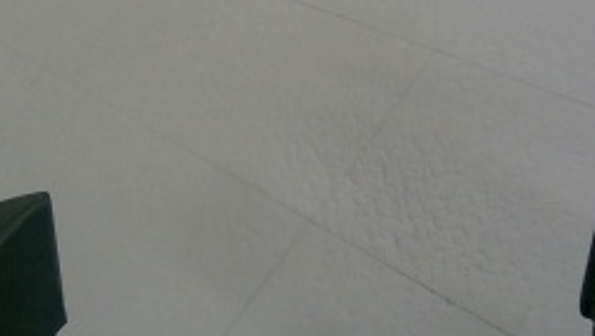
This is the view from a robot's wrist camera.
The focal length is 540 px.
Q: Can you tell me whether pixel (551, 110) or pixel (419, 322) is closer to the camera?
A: pixel (419, 322)
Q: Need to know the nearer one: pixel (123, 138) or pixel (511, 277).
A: pixel (511, 277)
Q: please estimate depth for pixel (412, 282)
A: 18.1cm
